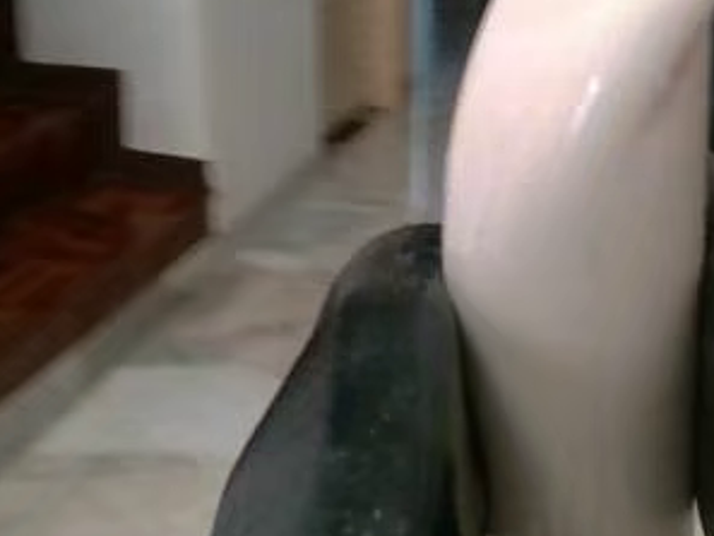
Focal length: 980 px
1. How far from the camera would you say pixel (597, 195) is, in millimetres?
65 millimetres
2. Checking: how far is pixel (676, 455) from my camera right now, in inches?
3.1 inches
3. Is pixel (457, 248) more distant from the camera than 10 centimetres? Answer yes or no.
no
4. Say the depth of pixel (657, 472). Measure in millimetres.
78 millimetres
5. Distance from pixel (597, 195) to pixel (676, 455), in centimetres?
2.6 centimetres
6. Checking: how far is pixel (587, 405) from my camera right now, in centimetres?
7.3 centimetres
